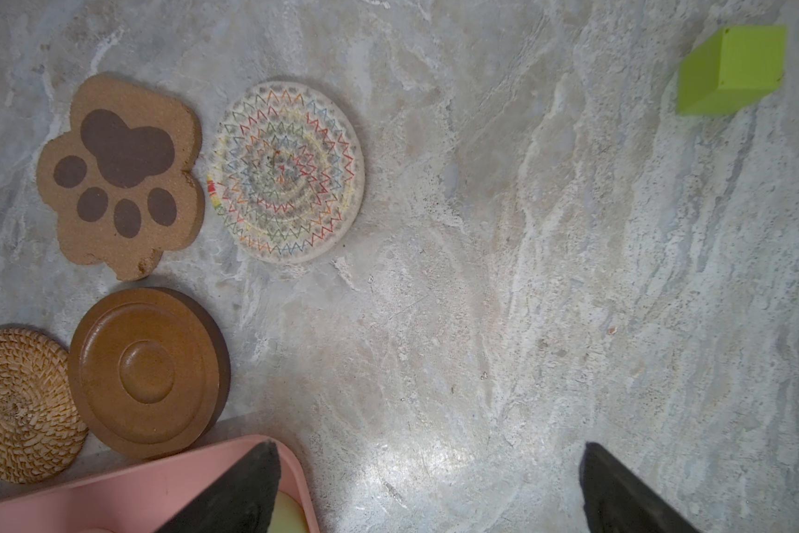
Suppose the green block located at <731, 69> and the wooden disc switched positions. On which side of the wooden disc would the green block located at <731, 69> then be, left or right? Left.
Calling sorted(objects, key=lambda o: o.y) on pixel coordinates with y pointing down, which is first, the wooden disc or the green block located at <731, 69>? The green block.
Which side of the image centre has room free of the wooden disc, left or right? Right.
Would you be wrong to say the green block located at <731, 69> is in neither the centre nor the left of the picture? No.
